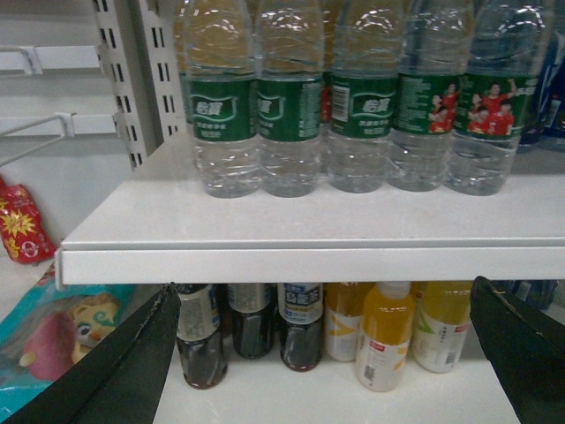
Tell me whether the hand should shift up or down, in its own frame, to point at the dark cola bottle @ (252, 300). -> down
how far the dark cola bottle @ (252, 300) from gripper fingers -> ~39.7 centimetres
